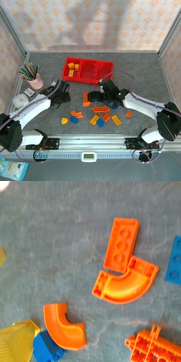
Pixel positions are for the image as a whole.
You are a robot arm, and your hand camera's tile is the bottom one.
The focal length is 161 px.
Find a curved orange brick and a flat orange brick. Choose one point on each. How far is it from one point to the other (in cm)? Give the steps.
Curved orange brick: at (125, 282), depth ≈ 19.4 cm
Flat orange brick: at (121, 245), depth ≈ 20.2 cm
Offset across the image ≈ 4.6 cm
Depth offset = 20.2 - 19.4 = 0.8 cm
Straight-line distance = √(offset across the image² + depth offset²) = √(4.6² + 0.8²) = 4.7 cm
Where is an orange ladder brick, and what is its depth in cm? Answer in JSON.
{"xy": [166, 354], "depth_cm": 16.1}
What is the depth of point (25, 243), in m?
0.318
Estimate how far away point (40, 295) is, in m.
0.285
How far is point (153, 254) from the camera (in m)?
0.192
